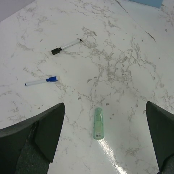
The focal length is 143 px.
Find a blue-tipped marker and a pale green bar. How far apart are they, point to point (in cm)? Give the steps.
Blue-tipped marker: pixel (42, 81), depth ≈ 44.4 cm
Pale green bar: pixel (98, 123), depth ≈ 38.4 cm
Difference across the image ≈ 21.4 cm
Depth difference = 44.4 - 38.4 = 6.0 cm
Distance = sqrt(difference across the image^2 + depth difference^2) = sqrt(21.4^2 + 6.0^2) = 22.2 cm
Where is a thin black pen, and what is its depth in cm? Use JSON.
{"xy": [66, 46], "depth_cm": 46.4}
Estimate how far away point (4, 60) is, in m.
0.478
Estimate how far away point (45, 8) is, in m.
0.521
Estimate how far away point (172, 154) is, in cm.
9.0
